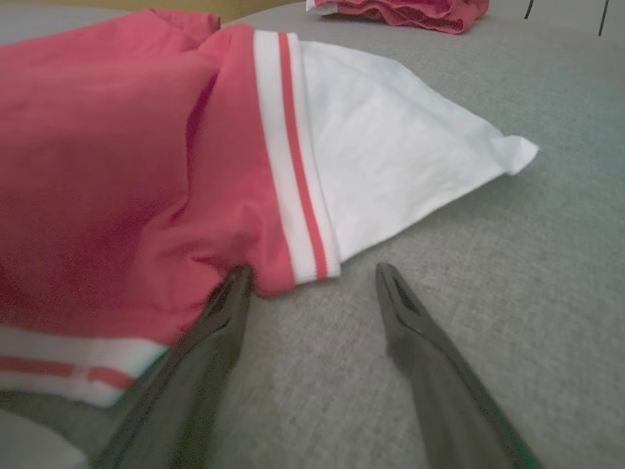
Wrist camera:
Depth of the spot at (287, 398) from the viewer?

7.6 cm

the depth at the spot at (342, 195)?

11.3 cm

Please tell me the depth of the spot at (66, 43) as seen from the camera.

16.7 cm

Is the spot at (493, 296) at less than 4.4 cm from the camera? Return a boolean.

False

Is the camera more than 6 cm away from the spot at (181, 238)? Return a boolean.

True

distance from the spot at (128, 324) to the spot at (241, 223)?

4.4 cm

